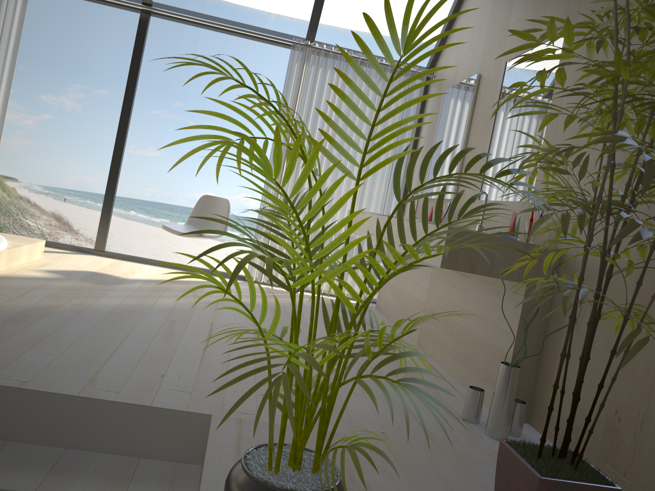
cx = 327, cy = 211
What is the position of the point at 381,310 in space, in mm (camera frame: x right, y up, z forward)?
(442, -808, 4628)

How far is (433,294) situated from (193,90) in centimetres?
1243

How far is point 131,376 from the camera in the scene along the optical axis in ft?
6.87

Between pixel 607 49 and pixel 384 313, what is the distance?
331 cm

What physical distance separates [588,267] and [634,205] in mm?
1021

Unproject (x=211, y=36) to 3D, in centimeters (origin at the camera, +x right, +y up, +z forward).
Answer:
(-302, 454, 1471)

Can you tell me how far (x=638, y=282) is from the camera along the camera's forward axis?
1278 mm

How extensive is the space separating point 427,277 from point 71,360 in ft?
7.39

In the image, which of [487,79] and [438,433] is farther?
[487,79]

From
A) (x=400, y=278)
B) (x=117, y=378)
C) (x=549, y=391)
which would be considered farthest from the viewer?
(x=400, y=278)

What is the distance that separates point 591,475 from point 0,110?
4.71m

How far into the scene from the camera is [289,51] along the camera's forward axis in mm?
15004

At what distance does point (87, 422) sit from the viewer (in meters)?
1.83

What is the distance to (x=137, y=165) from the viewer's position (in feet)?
47.2

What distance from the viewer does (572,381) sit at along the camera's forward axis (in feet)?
7.30

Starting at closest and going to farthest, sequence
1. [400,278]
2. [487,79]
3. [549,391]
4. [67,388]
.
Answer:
[67,388] < [549,391] < [487,79] < [400,278]

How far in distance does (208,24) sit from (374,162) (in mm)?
1786

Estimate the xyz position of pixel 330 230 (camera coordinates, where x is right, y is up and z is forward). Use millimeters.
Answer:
(5, -36, 1072)

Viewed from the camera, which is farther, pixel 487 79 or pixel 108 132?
pixel 108 132

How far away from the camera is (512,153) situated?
314cm

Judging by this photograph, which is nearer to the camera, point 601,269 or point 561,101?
point 601,269

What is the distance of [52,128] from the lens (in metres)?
13.5

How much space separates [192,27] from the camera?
1459 centimetres
